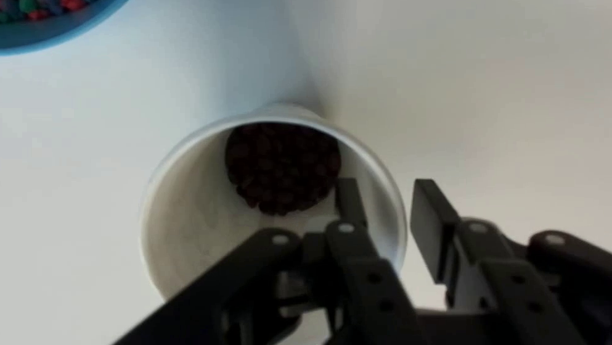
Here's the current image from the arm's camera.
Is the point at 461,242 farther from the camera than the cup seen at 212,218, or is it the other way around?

The cup seen at 212,218 is more distant.

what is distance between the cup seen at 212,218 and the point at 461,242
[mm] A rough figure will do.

Approximately 121 mm.

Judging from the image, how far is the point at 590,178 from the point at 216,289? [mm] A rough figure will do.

Looks like 250 mm.

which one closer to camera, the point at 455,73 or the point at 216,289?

The nearer one is the point at 216,289.

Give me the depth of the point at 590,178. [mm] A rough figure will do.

It's about 266 mm away.

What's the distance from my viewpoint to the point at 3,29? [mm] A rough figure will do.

That's 189 mm.

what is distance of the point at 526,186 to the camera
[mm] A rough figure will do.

About 267 mm.

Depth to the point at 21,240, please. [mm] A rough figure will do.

About 267 mm from the camera.

